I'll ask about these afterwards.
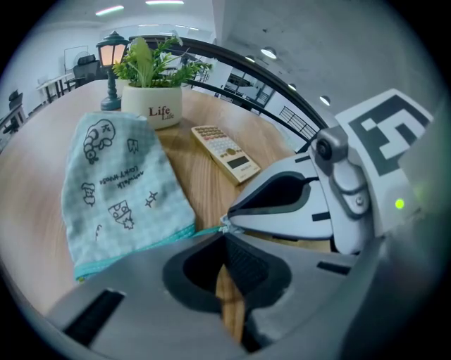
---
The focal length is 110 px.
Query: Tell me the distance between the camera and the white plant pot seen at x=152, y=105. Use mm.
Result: About 135 mm.
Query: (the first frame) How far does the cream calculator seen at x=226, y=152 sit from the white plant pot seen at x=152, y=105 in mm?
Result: About 152 mm.
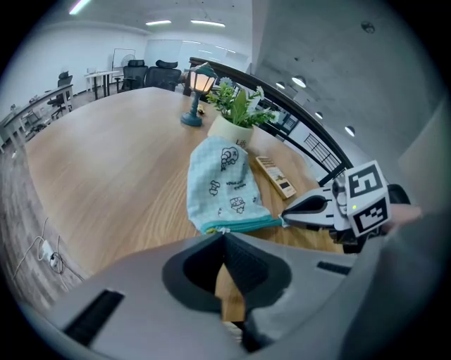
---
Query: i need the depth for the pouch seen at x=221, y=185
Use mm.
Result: About 176 mm.
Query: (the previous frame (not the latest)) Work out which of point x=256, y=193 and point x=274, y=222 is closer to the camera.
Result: Point x=274, y=222.
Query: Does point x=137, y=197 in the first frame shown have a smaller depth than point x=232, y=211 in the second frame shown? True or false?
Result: True.
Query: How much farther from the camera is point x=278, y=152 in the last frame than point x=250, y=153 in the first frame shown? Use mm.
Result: 232 mm.
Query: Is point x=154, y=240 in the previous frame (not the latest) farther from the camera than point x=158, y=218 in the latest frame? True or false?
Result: False.
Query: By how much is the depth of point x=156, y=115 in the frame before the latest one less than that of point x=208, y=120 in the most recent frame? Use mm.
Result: 235 mm.
